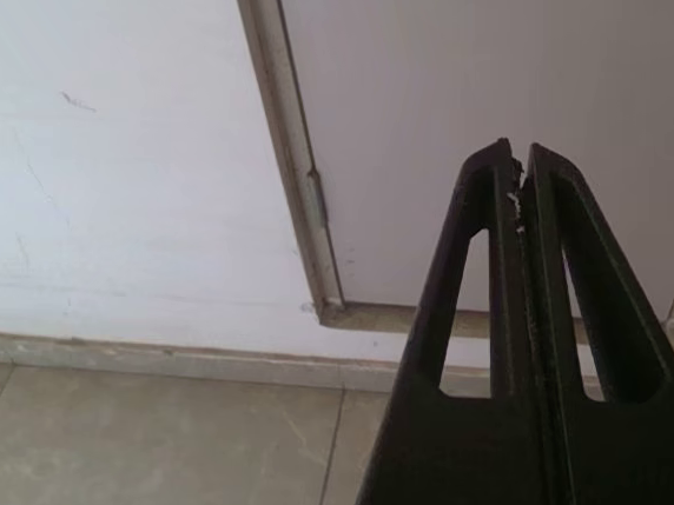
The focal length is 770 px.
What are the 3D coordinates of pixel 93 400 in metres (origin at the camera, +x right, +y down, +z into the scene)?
(-0.404, 0.249, 1.413)

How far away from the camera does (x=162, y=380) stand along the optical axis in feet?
4.62

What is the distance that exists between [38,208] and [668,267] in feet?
2.89

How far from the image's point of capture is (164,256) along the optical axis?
117.3 cm

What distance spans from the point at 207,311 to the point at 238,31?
21.90 inches

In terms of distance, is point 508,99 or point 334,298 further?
point 334,298

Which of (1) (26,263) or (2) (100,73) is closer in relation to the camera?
(2) (100,73)

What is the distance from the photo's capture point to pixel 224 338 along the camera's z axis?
132.5cm

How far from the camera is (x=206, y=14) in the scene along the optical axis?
2.689ft

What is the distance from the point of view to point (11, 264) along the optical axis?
1.27 metres

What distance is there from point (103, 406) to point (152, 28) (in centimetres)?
77.1

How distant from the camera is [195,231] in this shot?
3.652ft

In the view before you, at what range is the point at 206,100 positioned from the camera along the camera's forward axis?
91.4 centimetres

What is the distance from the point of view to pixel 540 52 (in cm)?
79.9

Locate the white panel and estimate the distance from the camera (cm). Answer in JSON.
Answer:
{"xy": [544, 6], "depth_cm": 75.4}

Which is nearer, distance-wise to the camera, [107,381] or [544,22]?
[544,22]

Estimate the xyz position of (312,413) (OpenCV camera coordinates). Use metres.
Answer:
(-0.033, 0.267, 1.333)

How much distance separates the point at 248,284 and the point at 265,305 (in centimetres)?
5.5
